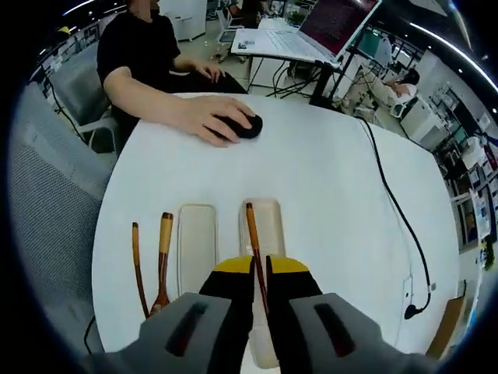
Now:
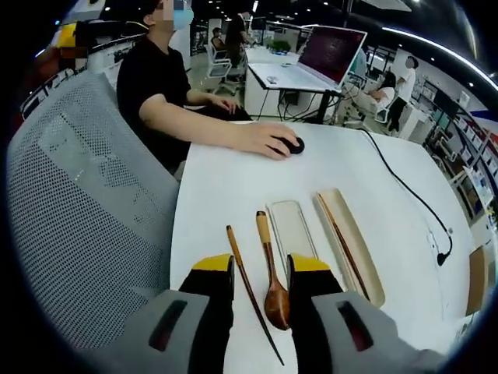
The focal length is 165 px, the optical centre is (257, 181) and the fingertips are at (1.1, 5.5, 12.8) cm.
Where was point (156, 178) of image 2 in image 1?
[85, 167]
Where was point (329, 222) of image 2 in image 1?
[249, 244]
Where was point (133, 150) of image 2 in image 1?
[64, 136]
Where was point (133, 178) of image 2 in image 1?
[54, 170]
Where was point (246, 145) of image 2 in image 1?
[186, 124]
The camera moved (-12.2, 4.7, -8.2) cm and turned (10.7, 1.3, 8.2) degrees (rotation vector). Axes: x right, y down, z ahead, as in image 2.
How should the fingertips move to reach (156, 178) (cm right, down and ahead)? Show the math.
Same point in image 1: (85, 167)
Lens distortion: too large to triangulate
Depth ≈ 24.9 cm
Right of the camera ≈ -17.7 cm
Down from the camera ≈ -0.5 cm
Offset = (right, down, depth) - fingertips = (-17.7, -0.5, 24.9) - (1.1, 5.5, 12.8) = (-18.8, -6.0, 12.1) cm
Would the fingertips close on that exact spot? no
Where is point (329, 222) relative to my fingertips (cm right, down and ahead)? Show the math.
Same point in image 1: (249, 244)
Lens distortion: too large to triangulate
Depth ≈ 25.7 cm
Right of the camera ≈ 12.2 cm
Down from the camera ≈ 7.0 cm
Offset = (right, down, depth) - fingertips = (12.2, 7.0, 25.7) - (1.1, 5.5, 12.8) = (11.1, 1.5, 12.9) cm
Would the fingertips close on that exact spot? no
